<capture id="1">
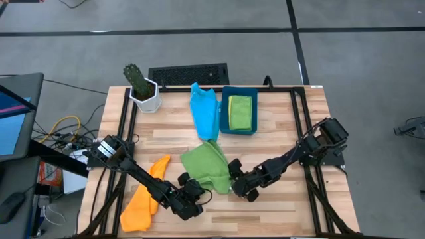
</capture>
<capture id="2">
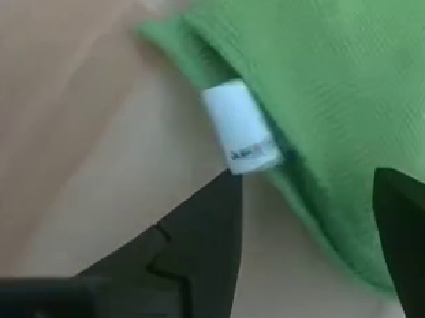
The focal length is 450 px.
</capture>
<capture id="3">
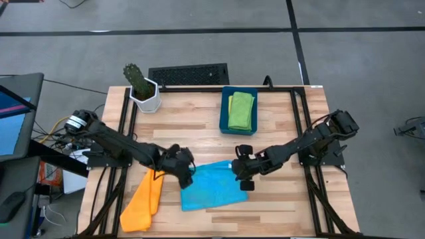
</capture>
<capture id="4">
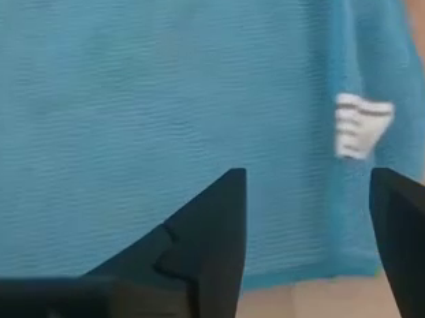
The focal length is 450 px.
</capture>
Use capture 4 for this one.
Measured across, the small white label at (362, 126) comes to two centimetres.
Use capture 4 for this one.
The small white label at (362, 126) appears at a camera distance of seventeen centimetres.
